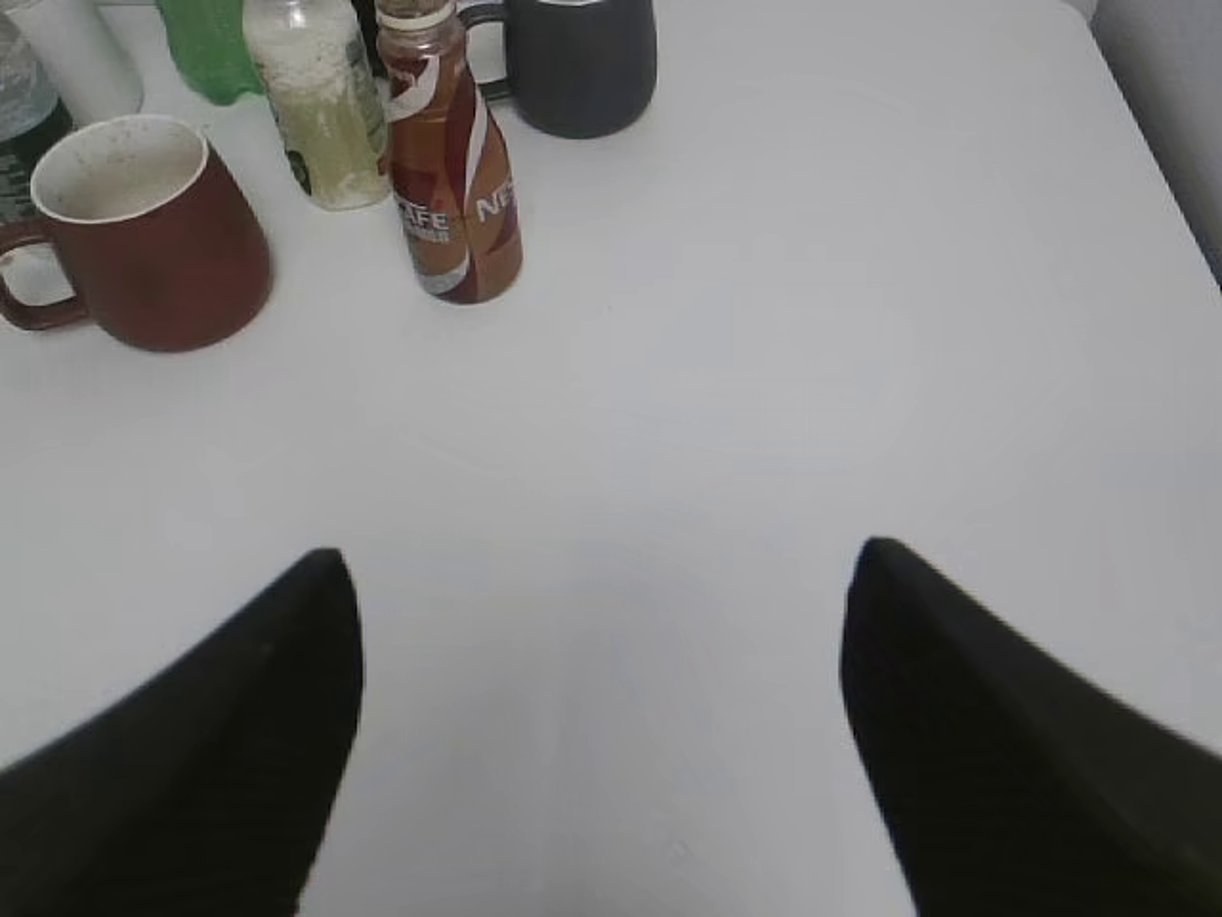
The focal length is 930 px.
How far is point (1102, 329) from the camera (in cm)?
44.4
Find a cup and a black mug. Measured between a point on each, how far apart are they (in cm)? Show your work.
Cup: at (149, 228), depth ≈ 39.9 cm
Black mug: at (579, 56), depth ≈ 50.3 cm
Gap in the image plane ≈ 21.1 cm
Depth gap = 50.3 − 39.9 = 10.4 cm
Straight-line distance = √(gap in the image plane² + depth gap²) = √(21.1² + 10.4²) = 23.5 cm
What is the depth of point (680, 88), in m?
0.571
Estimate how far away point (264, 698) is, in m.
0.089
